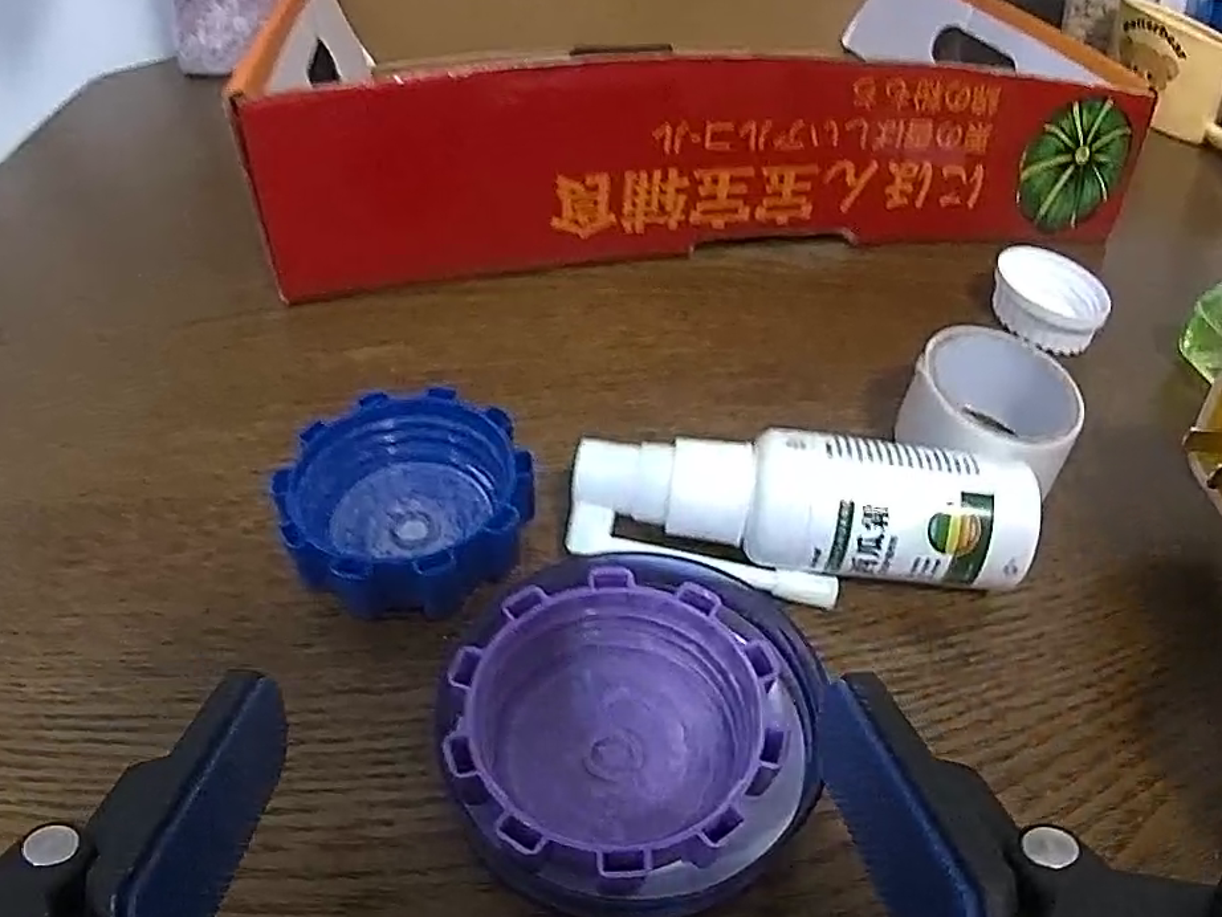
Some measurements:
Operator: Cropping steadily from the right border, which object starts losing pixels first: the blue lid seen at x=403, y=500 or the purple lid seen at x=616, y=740?
Robot: the purple lid
Operator: Pushing the purple lid seen at x=616, y=740 in a straight line until it touches the blue lid seen at x=403, y=500: which way does the purple lid seen at x=616, y=740 travel in the camera's view, right or left?
Robot: left
Operator: If this picture were rotated 90 degrees clockwise, which of the blue lid seen at x=403, y=500 or the purple lid seen at x=616, y=740 would be further left?
Robot: the purple lid
